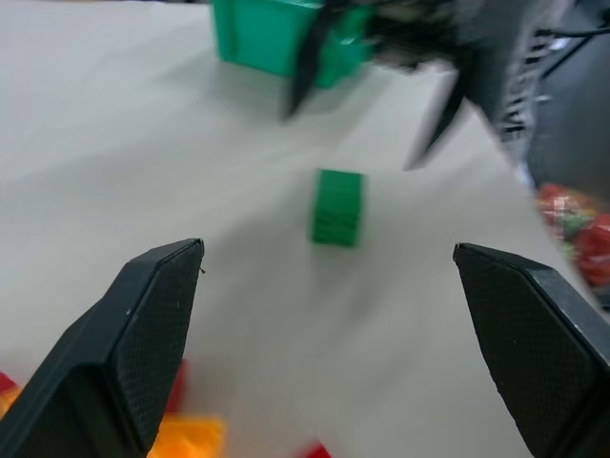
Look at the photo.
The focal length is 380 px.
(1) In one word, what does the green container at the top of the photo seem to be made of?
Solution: Plastic
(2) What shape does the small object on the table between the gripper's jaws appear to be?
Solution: It appears to be a rectangular block.
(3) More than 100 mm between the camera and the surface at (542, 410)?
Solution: No
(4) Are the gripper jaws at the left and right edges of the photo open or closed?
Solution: They are open, with a wide gap between them.
